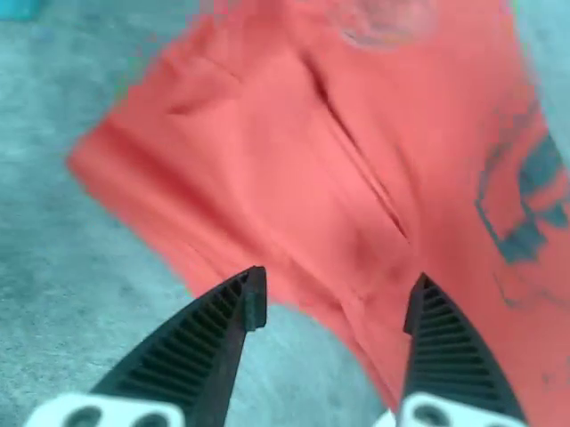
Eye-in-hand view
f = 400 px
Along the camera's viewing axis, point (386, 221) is 202 mm out.
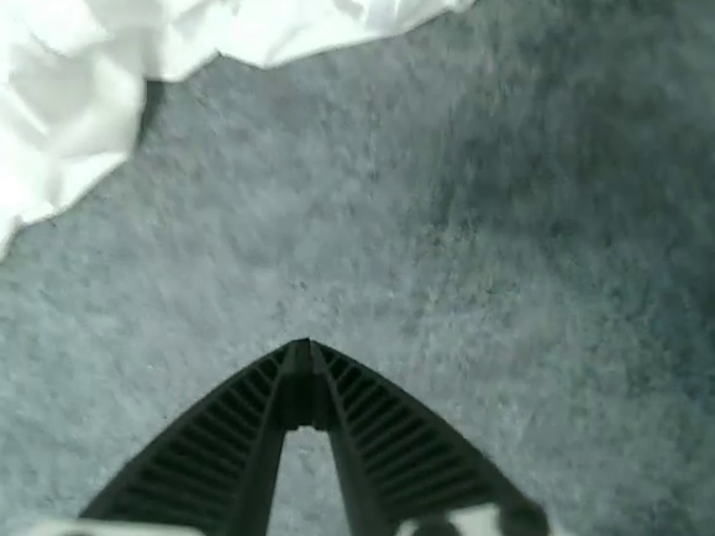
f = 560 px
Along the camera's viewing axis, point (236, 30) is 190 mm out.
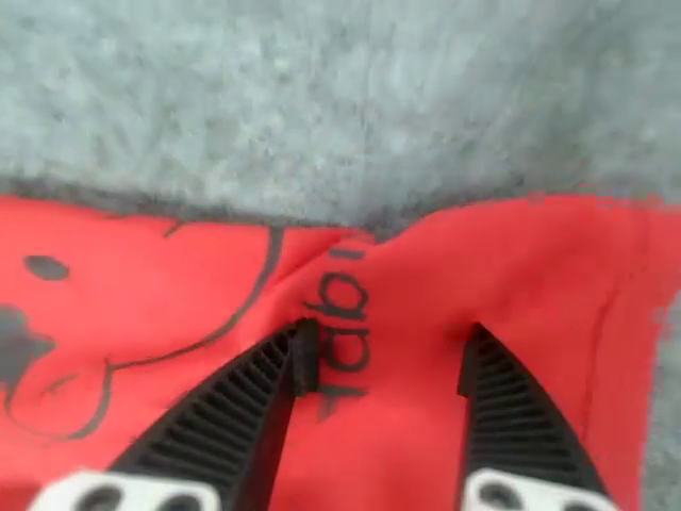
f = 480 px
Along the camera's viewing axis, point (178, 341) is 123 mm out.
